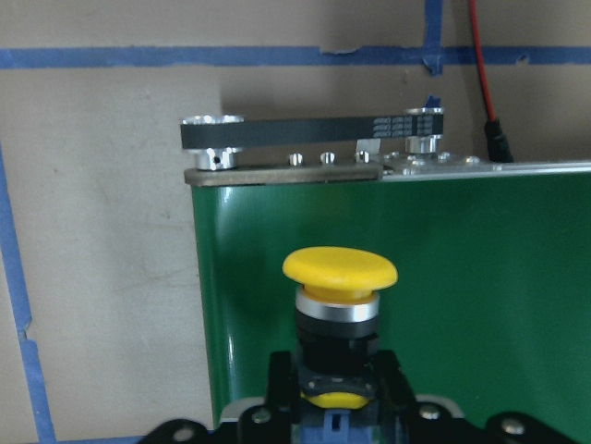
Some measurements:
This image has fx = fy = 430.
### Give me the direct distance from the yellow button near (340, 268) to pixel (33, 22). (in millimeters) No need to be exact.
200 mm.

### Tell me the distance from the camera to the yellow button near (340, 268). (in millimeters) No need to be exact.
140 mm.

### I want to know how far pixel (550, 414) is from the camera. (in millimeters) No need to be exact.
216 mm.

